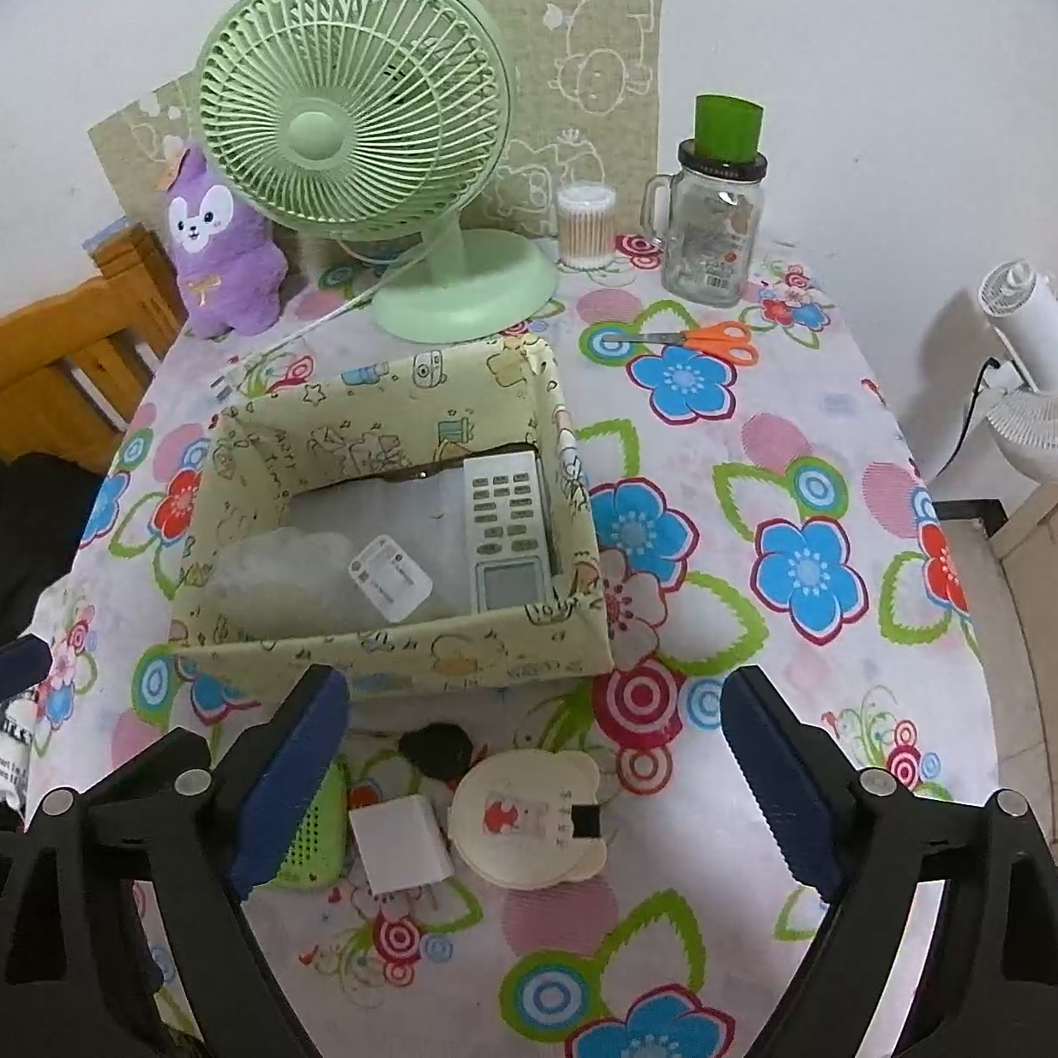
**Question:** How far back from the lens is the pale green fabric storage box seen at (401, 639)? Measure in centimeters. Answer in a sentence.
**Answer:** From the lens, the pale green fabric storage box seen at (401, 639) is about 19.1 centimeters away.

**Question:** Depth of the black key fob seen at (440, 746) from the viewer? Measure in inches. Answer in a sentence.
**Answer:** Along the camera's viewing axis, the black key fob seen at (440, 746) is 10.1 inches out.

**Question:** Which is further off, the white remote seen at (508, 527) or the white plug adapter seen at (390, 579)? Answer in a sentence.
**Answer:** In terms of distance to the camera, between the white remote seen at (508, 527) and the white plug adapter seen at (390, 579) the larger belongs to the white remote.

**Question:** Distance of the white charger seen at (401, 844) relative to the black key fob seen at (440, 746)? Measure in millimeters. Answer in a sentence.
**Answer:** distance from the black key fob seen at (440, 746) to the white charger seen at (401, 844) is roughly 59 millimeters

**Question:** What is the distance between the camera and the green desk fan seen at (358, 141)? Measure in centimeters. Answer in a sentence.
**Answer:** From where the picture was taken, the green desk fan seen at (358, 141) is about 22.8 centimeters away.

